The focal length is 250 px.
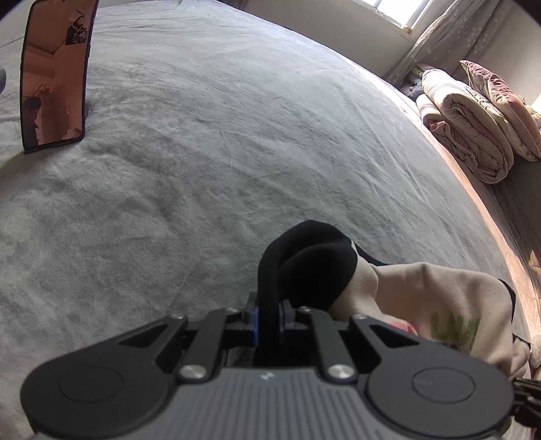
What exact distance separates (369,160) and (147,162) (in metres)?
0.327

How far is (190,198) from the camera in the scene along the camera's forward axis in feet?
0.659

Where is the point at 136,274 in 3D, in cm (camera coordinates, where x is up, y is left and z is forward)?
(-2.4, 8.6, 15.1)

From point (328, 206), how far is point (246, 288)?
0.138 metres

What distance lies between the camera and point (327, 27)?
1652 millimetres

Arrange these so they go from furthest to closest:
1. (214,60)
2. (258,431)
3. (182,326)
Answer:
(214,60) → (182,326) → (258,431)

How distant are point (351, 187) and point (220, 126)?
0.177 meters

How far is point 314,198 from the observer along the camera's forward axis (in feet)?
0.863

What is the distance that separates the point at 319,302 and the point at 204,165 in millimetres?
160

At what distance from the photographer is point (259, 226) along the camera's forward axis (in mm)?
213

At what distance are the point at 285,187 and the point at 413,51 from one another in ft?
7.577

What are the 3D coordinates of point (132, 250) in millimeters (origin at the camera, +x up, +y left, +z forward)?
(-8, 93, 158)

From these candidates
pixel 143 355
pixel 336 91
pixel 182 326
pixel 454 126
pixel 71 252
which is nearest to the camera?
pixel 143 355

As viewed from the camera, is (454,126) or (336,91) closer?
(336,91)

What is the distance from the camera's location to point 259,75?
0.415 m

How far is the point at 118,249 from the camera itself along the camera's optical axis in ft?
0.506

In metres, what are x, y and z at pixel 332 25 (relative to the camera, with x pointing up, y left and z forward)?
(1.932, -0.597, 1.626)

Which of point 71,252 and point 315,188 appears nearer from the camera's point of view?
point 71,252

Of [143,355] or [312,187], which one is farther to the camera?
[312,187]

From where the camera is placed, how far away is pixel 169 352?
0.071 m

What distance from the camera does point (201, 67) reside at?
1.161ft

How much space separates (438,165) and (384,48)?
1.953 m

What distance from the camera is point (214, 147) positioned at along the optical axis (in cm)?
24.7
